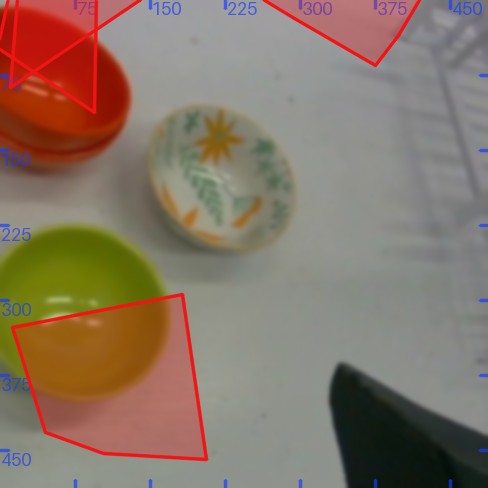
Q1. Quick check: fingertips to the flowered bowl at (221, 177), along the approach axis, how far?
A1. about 30.5 cm

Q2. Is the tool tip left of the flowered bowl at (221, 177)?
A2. yep

